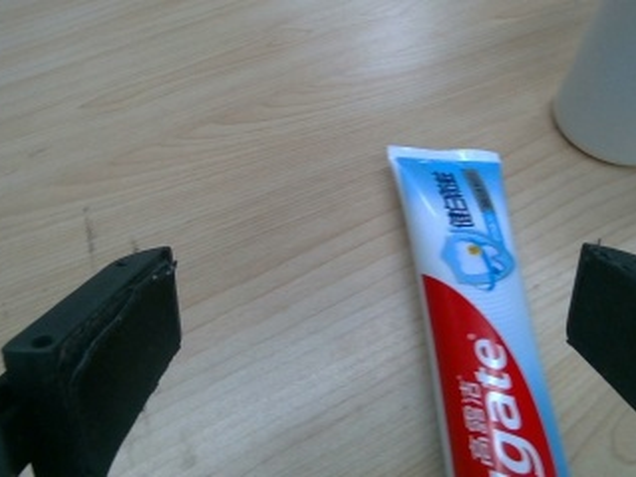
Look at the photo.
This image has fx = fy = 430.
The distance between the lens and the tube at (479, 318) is six inches.
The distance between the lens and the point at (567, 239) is eight inches.
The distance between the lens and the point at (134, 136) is ten inches.
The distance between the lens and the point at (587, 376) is seven inches.
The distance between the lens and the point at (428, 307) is seven inches.
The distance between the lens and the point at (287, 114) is ten inches.
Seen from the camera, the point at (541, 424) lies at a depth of five inches.
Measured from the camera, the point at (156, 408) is seven inches away.
